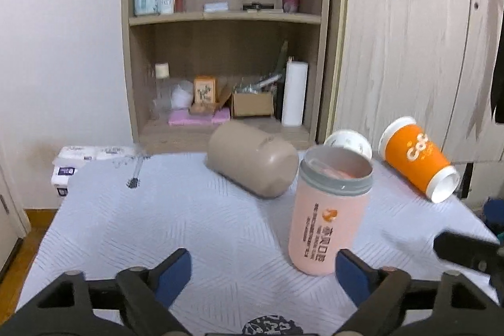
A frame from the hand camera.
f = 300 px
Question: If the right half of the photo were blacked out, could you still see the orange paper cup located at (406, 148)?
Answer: no

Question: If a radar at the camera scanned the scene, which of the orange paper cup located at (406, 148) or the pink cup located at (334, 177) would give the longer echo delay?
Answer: the orange paper cup

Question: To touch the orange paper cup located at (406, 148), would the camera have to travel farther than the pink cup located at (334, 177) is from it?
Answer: yes

